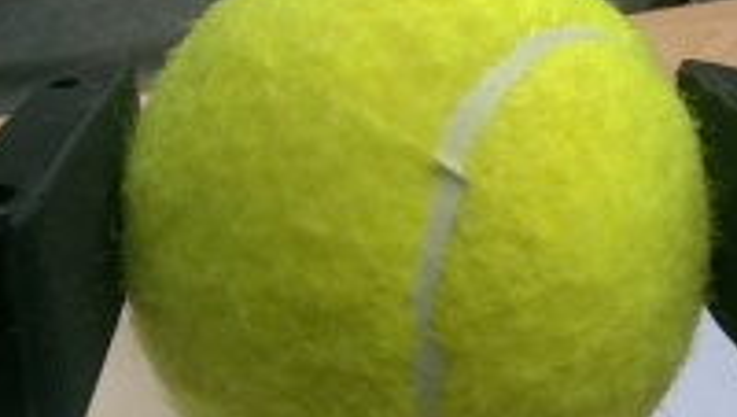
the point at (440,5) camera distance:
0.082 m
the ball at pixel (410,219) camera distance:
0.076 m
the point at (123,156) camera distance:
0.100 m
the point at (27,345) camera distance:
0.080 m
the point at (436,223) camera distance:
0.076 m
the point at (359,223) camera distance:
0.076 m
